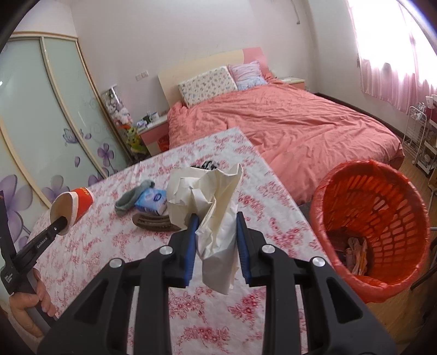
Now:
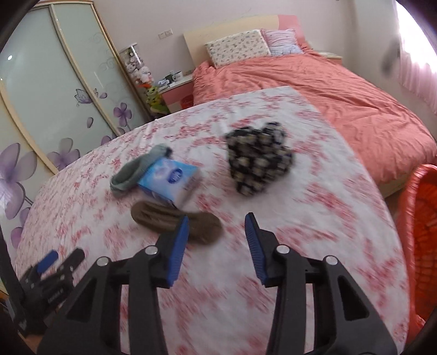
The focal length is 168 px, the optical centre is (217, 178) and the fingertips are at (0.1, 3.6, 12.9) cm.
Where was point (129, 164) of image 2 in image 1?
[127, 193]
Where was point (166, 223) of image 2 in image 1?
[154, 222]
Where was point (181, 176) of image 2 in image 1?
[161, 197]
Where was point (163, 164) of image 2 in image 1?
[149, 192]
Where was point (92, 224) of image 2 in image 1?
[101, 235]
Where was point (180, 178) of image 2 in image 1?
[160, 198]
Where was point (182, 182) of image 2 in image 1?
[161, 200]
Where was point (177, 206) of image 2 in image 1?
[160, 214]
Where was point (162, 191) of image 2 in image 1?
[151, 206]
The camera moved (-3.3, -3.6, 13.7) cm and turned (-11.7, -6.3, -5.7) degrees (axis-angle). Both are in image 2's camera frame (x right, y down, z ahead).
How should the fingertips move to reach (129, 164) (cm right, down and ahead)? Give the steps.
Match in image 1: (127, 193)
Lens distortion: too large to triangulate
Depth by eye ≈ 22.4 cm
Right of the camera ≈ -13.0 cm
Down from the camera ≈ -2.0 cm
Offset = (right, down, depth) - fingertips = (-13.0, -2.0, 22.4) - (0.1, 3.6, 12.9) = (-13.1, -5.6, 9.5) cm
Would closing now pinch that exact spot? no
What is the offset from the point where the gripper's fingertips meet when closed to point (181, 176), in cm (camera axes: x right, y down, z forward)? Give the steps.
Match in image 1: (161, 197)
Lens distortion: small
Corrected for the turn = (161, 197) rotated by (11.7, 6.3, 5.7) degrees = (181, 158)
Disparity in y = 158 - 176 = -18 px
Pixels from centre = 158 - 178 = -20 px
Depth = (focal length × move down - pixels from centre × move ahead) / disparity = (168 × (-3.6) - (-20) × 13.7) / (-18) = (-604.8 - (-274)) / (-18) = -330.8 / (-18) = 18.4 cm
Right of the camera = (x - centre x) × depth / focal length = (181 - 217) × 18.4 / 168 = -3.9 cm
Down from the camera = (y - centre y) × depth / focal length = (176 - 178) × 18.4 / 168 = -0.2 cm
Offset = (right, down, depth) - fingertips = (-3.9, -0.2, 18.4) - (0.1, 3.6, 12.9) = (-4.0, -3.8, 5.5) cm
Would closing now pinch that exact spot? no
